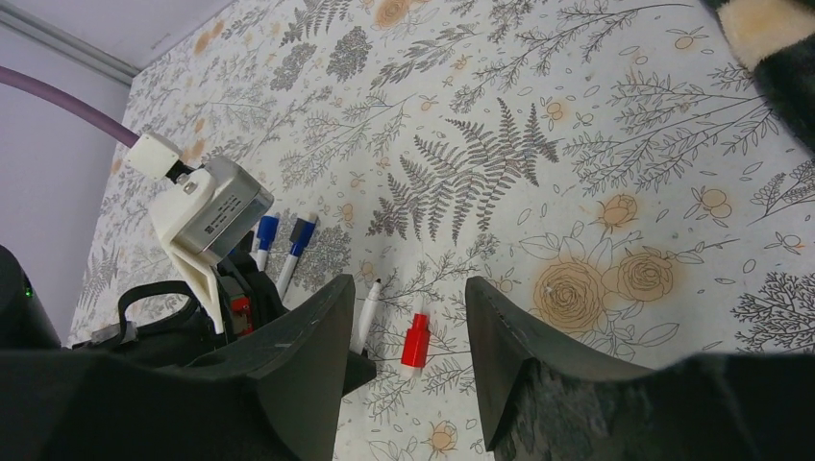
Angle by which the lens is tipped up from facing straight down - 38°
